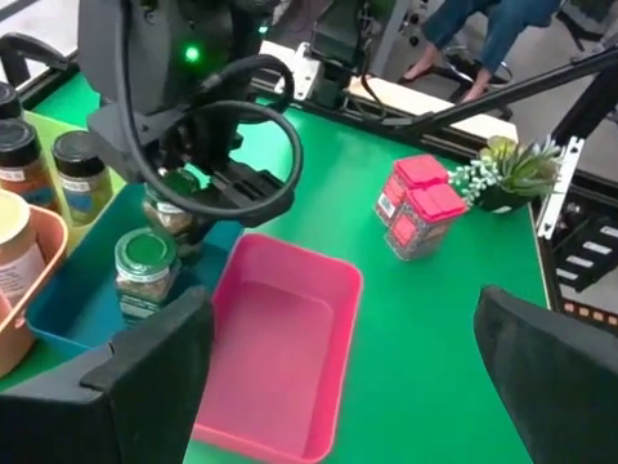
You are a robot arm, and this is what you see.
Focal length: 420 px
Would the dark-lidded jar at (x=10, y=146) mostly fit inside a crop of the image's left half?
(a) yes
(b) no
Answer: (a)
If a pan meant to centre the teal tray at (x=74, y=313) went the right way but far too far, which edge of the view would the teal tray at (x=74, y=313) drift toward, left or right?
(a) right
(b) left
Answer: (a)
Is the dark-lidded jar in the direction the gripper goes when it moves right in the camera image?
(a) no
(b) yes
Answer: (a)
